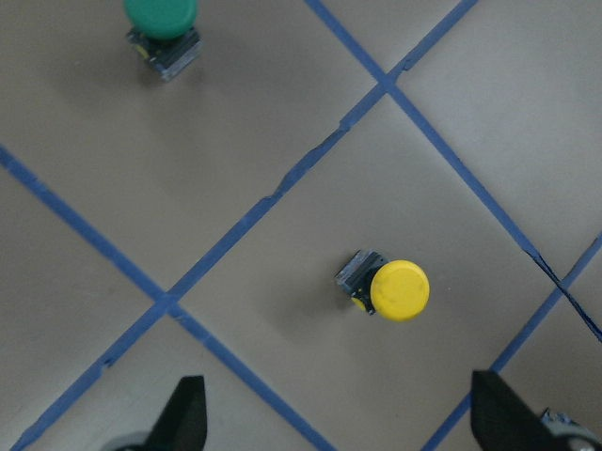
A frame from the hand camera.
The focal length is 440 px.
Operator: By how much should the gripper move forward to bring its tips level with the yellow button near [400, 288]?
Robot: 111 mm
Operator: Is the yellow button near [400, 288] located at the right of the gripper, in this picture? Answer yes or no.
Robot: yes
